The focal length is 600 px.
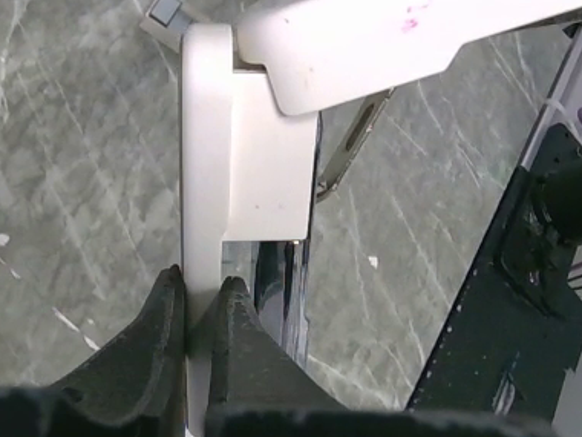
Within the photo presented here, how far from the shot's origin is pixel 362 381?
0.390 meters

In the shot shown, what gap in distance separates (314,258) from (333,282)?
20mm

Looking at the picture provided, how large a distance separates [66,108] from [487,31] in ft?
0.908

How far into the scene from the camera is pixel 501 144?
55.4 centimetres

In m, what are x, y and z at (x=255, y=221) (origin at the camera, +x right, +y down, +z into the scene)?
(-0.008, 0.001, 0.128)

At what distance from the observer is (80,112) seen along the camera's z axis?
1.108 ft

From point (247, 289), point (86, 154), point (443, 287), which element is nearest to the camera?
point (247, 289)

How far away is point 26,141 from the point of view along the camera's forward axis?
315mm

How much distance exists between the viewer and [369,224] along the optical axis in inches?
17.14

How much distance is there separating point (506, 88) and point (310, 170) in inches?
20.38

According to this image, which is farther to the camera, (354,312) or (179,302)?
(354,312)

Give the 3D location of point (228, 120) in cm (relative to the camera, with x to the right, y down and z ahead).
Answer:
(-1.2, -1.9, 11.6)

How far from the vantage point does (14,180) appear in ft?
1.001

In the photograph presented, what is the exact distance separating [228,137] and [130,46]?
0.933 ft

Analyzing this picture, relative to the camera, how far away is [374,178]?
1.486 feet

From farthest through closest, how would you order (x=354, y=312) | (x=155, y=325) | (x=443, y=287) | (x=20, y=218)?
(x=443, y=287), (x=354, y=312), (x=20, y=218), (x=155, y=325)

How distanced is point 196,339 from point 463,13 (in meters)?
0.075

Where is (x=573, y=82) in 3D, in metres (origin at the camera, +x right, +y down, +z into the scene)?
(0.297, -0.144, 0.659)

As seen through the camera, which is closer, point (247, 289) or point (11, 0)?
point (247, 289)

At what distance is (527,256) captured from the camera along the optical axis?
50.8 centimetres

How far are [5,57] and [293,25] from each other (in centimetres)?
27.3

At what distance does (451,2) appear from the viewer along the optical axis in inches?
4.34

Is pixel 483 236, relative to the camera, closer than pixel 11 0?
No
